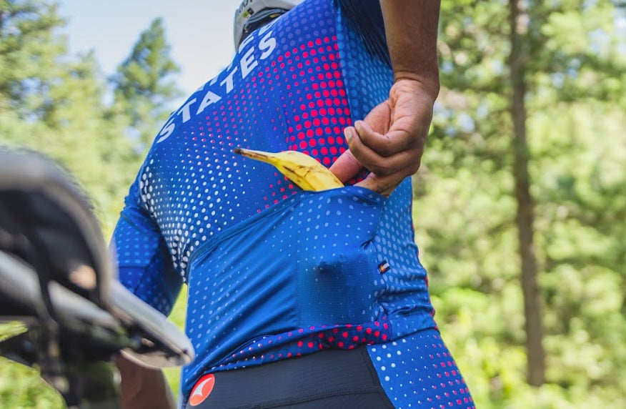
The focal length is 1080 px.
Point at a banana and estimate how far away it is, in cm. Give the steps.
Position in the image: (297, 168)
Edge pixels: (236, 148), (343, 185)
Span in pixels = sqrt((343 - 236)^2 + (185 - 148)^2) = 113 px
Real span ≈ 12.0 cm
Distance = focal length * real span / span in pixels = 1080 * 12.0 / 113 = 114.7 cm
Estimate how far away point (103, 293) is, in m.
0.850
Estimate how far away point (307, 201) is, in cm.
113.9
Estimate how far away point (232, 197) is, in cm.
120.3
